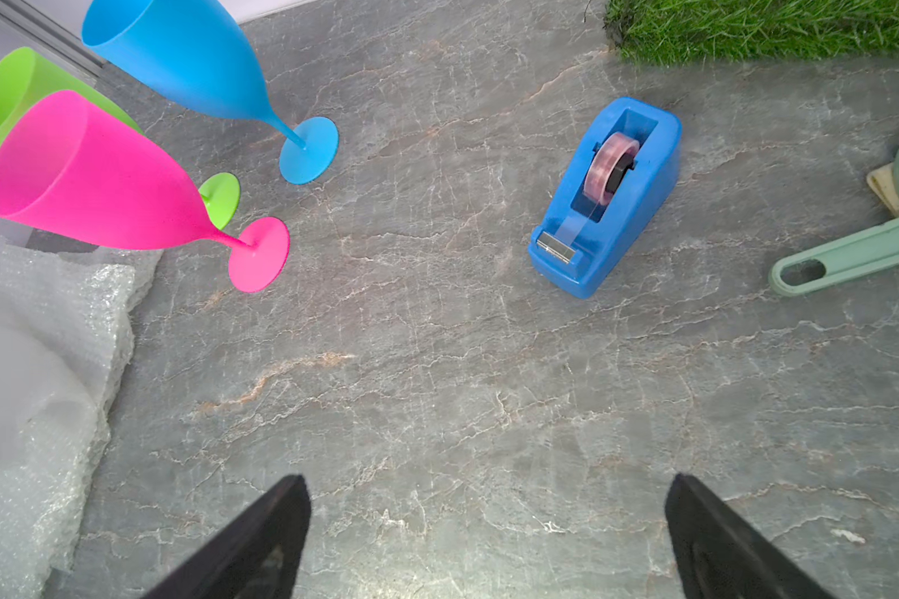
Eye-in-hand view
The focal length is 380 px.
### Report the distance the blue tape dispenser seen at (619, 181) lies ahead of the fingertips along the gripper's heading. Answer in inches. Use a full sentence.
Only counting the approach direction, the blue tape dispenser seen at (619, 181) is forward of the fingertip plane by 6.9 inches.

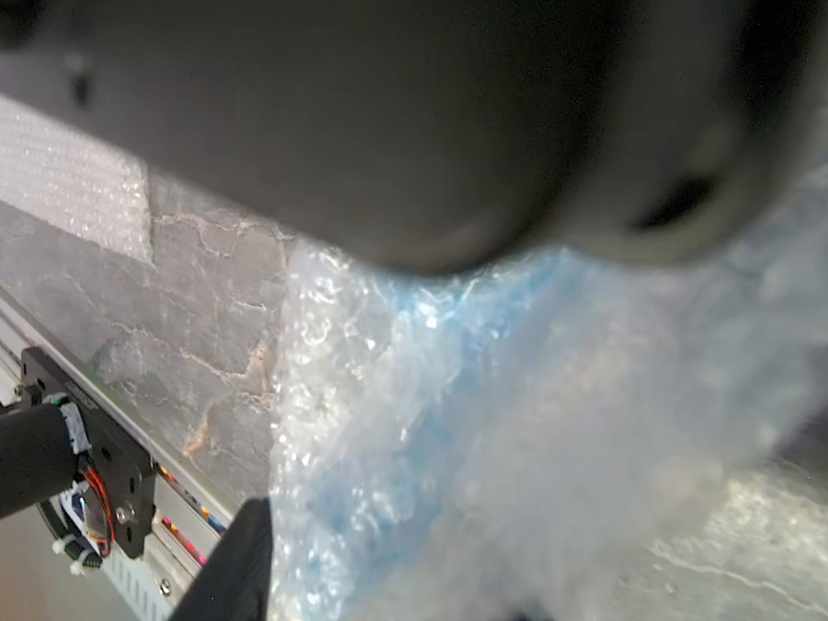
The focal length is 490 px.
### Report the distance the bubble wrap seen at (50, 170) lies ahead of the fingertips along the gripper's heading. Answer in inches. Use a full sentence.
Only counting the approach direction, the bubble wrap seen at (50, 170) is forward of the fingertip plane by 11.3 inches.

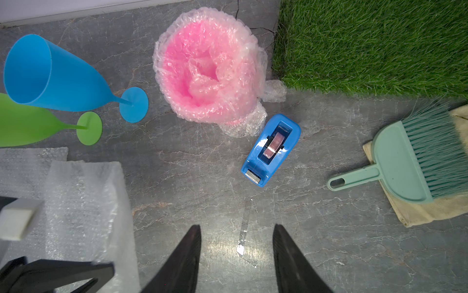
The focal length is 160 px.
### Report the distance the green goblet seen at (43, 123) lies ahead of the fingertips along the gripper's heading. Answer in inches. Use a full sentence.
Only counting the approach direction, the green goblet seen at (43, 123) is forward of the fingertip plane by 8.1 inches.

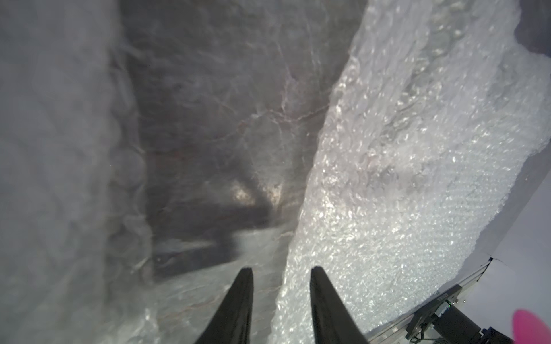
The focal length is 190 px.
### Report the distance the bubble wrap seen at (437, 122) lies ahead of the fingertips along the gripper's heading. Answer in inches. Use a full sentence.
Only counting the approach direction, the bubble wrap seen at (437, 122) is forward of the fingertip plane by 2.8 inches.

